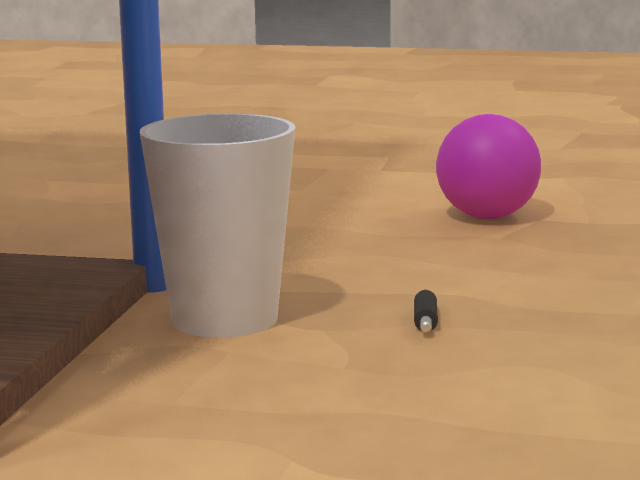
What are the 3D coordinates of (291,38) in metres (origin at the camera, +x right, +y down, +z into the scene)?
(-0.047, -0.336, 2.476)

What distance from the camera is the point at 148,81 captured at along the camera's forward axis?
78.6 centimetres

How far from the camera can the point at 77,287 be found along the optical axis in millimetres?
778

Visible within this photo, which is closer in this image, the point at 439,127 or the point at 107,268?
the point at 107,268

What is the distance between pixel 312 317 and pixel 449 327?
0.236 feet

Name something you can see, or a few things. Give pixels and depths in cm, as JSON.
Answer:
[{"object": "ball", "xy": [488, 166], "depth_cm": 91.4}]

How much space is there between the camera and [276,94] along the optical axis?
139.3 centimetres

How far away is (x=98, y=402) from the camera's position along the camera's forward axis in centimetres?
66.4

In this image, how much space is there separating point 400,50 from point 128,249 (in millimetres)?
797

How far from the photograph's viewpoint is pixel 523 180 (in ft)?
3.02

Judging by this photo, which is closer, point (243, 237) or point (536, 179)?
point (243, 237)

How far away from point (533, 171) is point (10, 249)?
1.069 feet

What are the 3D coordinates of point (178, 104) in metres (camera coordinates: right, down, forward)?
(-0.129, -0.123, 1.353)

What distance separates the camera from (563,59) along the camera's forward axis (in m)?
1.56

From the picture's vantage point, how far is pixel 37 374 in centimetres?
67.7

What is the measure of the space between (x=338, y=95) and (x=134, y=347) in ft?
2.25

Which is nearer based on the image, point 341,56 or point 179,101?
point 179,101

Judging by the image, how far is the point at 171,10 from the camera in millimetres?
3368
